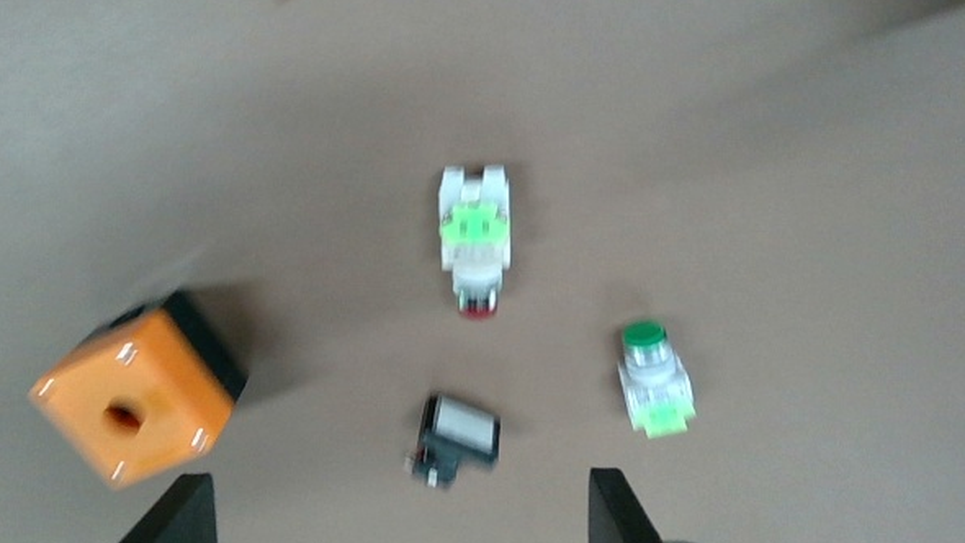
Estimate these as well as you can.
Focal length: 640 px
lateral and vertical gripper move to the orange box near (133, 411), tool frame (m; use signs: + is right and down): [-0.169, 0.049]
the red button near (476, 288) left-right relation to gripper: right
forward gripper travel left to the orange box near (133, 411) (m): 0.191
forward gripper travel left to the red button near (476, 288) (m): 0.190
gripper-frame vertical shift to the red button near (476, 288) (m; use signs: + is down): -0.022
